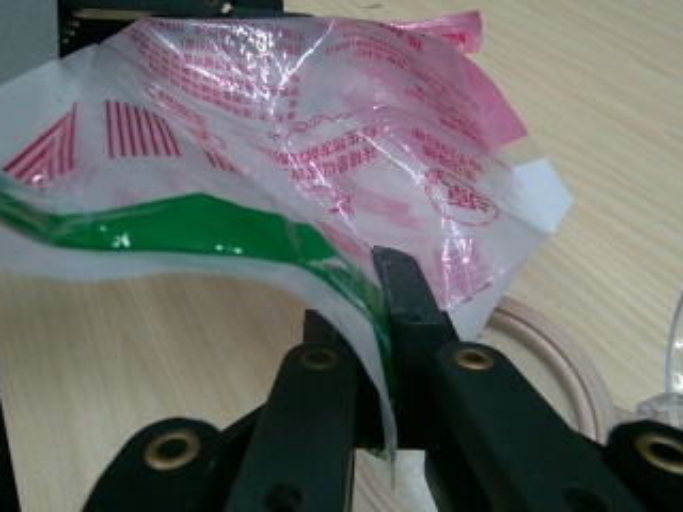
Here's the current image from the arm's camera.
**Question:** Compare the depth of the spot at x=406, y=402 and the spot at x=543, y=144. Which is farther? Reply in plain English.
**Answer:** In this photo, of the spot at x=406, y=402 and the spot at x=543, y=144, the more distant one is the spot at x=543, y=144.

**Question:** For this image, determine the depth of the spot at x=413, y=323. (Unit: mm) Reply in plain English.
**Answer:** The image puts the spot at x=413, y=323 at a depth of 79 millimetres.

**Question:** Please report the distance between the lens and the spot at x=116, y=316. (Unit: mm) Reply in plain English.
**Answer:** The spot at x=116, y=316 has a depth from the camera of 257 millimetres.

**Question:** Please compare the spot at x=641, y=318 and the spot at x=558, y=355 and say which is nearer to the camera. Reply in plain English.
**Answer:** Of the spot at x=558, y=355 and the spot at x=641, y=318, the one nearer the lens is the spot at x=558, y=355.

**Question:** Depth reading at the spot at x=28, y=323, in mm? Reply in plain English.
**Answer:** The spot at x=28, y=323 has a depth from the camera of 258 millimetres.

